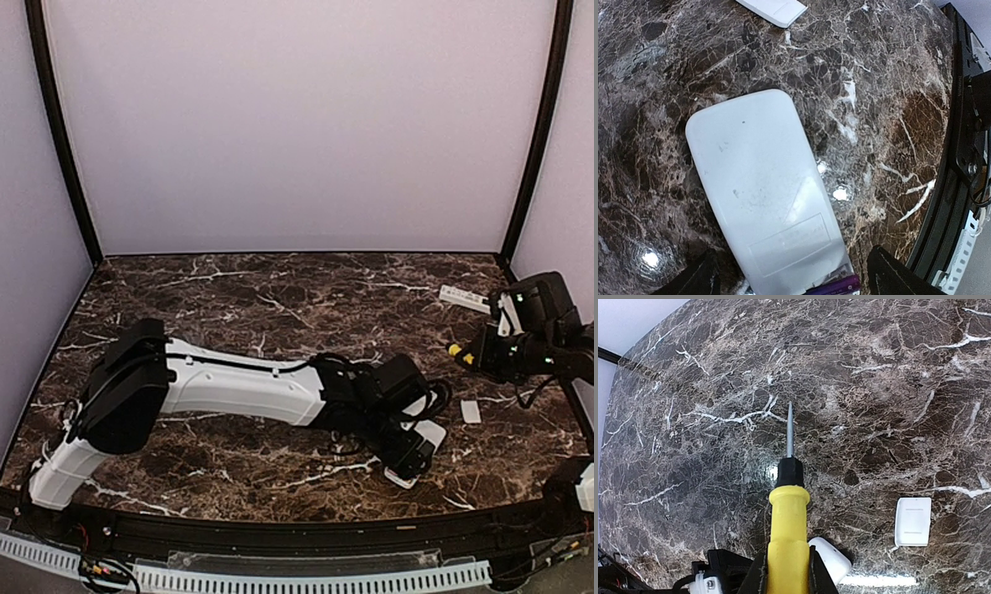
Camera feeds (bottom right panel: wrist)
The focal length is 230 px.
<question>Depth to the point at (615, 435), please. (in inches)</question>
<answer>21.0 inches</answer>
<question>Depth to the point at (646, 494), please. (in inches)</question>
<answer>15.8 inches</answer>
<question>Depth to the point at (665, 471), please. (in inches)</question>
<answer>14.9 inches</answer>
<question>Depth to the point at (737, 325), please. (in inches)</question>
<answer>13.9 inches</answer>
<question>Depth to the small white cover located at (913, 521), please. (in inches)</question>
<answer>7.7 inches</answer>
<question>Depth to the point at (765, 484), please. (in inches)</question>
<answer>11.0 inches</answer>
